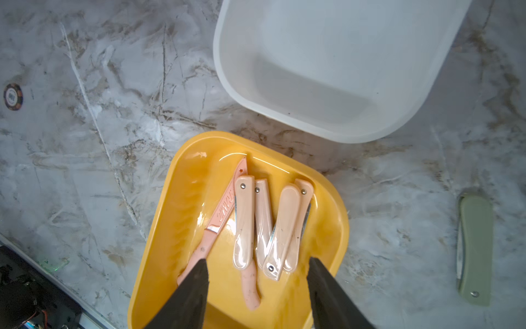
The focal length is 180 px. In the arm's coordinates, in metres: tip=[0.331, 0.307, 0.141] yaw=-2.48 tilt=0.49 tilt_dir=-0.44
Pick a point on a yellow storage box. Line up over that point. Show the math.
Yellow storage box: pixel (159, 228)
Spot straight below the gripper: (283, 212)
Offset right in the image ≈ -0.119 m
Offset up in the image ≈ -0.013 m
Image right, in the arm's axes = (cos(yaw), sin(yaw)) = (cos(-2.48), sin(-2.48)) = (-0.789, -0.614)
Image up, in the arm's axes = (-sin(yaw), cos(yaw)) = (0.614, -0.789)
Move = offset right × image right + offset up × image up = -0.119 × (-0.789, -0.614) + (-0.013) × (0.614, -0.789) = (0.086, 0.083) m
New position = tip + move = (0.331, 0.307) + (0.086, 0.083) = (0.417, 0.390) m
Length of the move = √(0.086² + 0.083²) = 0.120 m
Lined up already (within 0.02 m)? 0.120 ≥ 0.02, so no
